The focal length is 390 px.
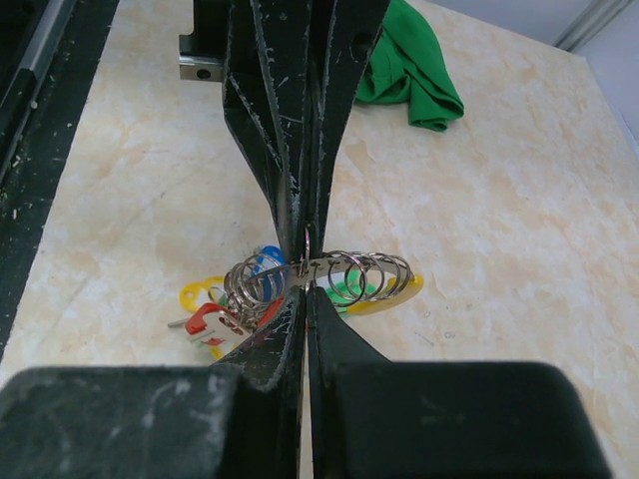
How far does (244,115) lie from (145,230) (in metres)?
0.149

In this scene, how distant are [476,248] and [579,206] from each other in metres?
0.194

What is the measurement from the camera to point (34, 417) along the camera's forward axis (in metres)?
0.031

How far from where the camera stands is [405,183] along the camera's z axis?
39.2 cm

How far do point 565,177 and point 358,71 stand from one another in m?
0.470

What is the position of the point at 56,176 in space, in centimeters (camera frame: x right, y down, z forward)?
(-20.1, -5.1, 29.6)

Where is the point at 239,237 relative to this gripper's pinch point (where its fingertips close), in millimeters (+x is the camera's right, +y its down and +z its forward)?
(-59, -25, 157)

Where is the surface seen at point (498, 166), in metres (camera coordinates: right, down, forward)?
(0.210, -0.090, 0.456)

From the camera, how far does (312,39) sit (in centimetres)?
12.7

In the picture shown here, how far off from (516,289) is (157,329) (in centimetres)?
32.2

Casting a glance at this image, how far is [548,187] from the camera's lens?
0.471 meters

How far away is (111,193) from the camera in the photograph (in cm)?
28.8

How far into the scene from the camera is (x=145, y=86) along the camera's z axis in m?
0.341

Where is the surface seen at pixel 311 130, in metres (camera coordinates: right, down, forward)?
(-0.003, -0.040, 0.138)

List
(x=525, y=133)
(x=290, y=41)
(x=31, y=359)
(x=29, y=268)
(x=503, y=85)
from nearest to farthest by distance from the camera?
(x=290, y=41) < (x=31, y=359) < (x=29, y=268) < (x=525, y=133) < (x=503, y=85)

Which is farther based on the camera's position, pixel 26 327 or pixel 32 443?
pixel 26 327

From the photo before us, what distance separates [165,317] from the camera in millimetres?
261

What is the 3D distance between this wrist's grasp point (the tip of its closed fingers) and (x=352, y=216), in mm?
210

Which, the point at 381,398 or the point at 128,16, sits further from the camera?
the point at 128,16

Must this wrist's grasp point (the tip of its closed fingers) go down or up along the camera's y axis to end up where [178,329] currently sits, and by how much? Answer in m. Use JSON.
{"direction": "down", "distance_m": 0.038}

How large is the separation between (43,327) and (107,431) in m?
0.258

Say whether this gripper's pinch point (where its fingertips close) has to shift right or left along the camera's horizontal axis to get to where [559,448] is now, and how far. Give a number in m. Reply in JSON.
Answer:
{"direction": "right", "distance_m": 0.022}

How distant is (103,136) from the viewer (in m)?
0.306

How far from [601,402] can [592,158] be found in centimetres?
34.4

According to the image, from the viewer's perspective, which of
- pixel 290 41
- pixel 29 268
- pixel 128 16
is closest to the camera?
pixel 290 41

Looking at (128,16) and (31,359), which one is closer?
(31,359)

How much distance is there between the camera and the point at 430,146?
0.431 metres
